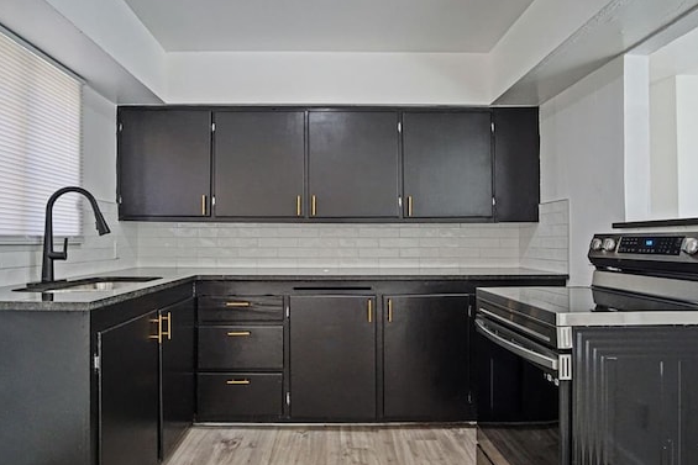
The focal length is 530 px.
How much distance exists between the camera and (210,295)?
10.5 ft

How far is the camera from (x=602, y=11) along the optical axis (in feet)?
7.17

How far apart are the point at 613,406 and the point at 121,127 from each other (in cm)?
326

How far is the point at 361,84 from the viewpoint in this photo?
3.60m

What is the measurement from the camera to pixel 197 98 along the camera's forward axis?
3549mm

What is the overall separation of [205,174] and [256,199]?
38 cm

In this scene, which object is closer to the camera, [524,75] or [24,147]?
[24,147]

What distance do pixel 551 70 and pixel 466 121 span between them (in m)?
0.79

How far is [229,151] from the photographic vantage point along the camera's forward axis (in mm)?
3526

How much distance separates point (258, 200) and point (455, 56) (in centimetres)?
165

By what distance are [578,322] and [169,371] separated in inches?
77.4

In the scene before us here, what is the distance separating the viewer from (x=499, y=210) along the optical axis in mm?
3627

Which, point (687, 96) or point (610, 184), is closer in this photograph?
point (610, 184)

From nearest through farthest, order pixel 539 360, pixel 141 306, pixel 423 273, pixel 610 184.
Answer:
pixel 539 360, pixel 141 306, pixel 610 184, pixel 423 273

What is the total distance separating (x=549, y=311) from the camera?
169 centimetres

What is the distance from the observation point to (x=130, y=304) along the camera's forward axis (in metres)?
2.12

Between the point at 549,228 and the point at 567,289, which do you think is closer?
the point at 567,289

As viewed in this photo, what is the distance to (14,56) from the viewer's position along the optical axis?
235cm

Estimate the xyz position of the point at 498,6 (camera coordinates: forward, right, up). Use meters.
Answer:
(2.93, 0.81, 1.23)

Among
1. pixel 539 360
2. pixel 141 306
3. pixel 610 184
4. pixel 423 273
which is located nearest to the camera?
pixel 539 360

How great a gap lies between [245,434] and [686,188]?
3.08 meters

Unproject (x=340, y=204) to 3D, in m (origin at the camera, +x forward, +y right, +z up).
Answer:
(3.54, -0.06, 0.19)

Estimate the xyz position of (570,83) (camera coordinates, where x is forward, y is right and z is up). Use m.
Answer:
(3.13, 1.28, 0.86)
